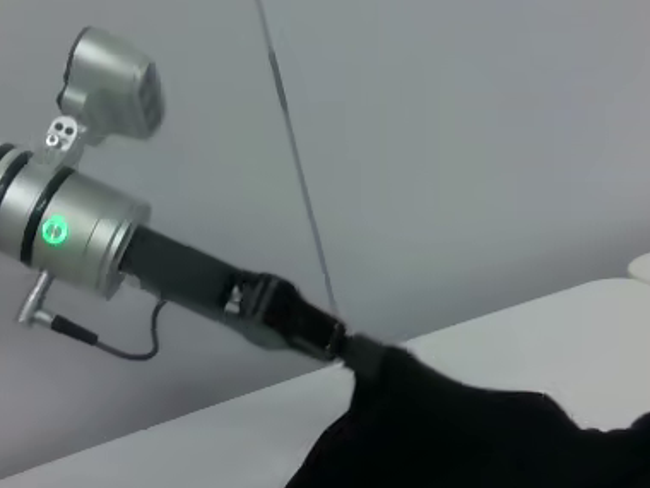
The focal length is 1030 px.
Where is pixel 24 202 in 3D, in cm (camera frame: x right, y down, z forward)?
(-15.3, -2.1, 51.9)

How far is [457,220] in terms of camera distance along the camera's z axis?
84.2 centimetres

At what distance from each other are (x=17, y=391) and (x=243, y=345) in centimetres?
17.4

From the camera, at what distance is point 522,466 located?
548 mm

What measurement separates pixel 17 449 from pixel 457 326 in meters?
0.34

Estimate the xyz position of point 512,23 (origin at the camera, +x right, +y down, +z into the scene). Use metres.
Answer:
(0.144, -0.170, 0.805)

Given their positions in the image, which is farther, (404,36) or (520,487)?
(404,36)

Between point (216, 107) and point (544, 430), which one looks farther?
point (216, 107)

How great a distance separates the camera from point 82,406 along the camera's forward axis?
786mm

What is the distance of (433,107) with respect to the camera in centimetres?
80.9

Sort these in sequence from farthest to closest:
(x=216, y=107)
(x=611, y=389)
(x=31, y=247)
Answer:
(x=216, y=107) > (x=611, y=389) > (x=31, y=247)

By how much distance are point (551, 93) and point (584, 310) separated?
0.588ft

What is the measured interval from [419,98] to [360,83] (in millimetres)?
50

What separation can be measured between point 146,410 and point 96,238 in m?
0.31

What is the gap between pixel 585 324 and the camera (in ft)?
2.44

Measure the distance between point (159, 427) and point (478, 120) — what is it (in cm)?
33.9

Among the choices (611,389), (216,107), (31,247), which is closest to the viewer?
(31,247)

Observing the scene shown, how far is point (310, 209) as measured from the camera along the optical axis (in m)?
0.81

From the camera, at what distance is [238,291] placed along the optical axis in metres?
0.53

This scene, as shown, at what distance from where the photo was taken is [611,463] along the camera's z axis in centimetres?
55.3

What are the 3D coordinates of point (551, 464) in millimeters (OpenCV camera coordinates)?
(115, 113, 550)

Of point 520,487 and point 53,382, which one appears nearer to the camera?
point 520,487

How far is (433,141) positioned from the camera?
0.82 metres
